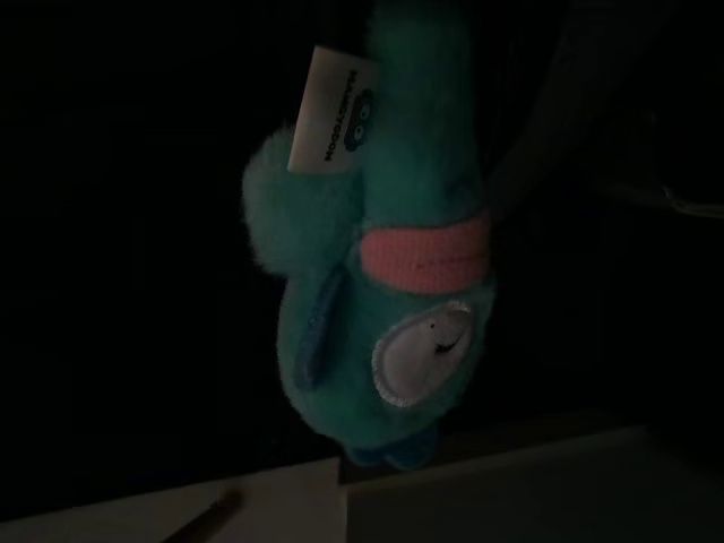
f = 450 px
Operator: Taking depth into account, what's the distance between the spot at pixel (380, 97) and the spot at pixel (371, 89)?
Robot: Just about 0.2 centimetres.
Operator: Distance of the spot at pixel (380, 97) from the lens?
Robot: Approximately 7.3 centimetres.
Operator: Not the pixel distance, the real one: how far is the spot at pixel (334, 108) from the spot at pixel (333, 135)?
Robot: About 0.5 centimetres, straight-line.
Operator: distance camera the spot at pixel (428, 268)
Robot: It's 8.4 centimetres away.
Operator: What is the distance between the camera and the spot at pixel (333, 135)?
Robot: Roughly 7.5 centimetres from the viewpoint.
Operator: What is the depth value of the spot at pixel (363, 115)?
Robot: 7.4 centimetres.
Operator: How far is the spot at pixel (428, 268) from the spot at pixel (363, 115)?
Robot: About 3.0 centimetres, straight-line.
Operator: Can you tell how far the spot at pixel (356, 79) is from the camera?
Robot: Somewhere near 7.1 centimetres.
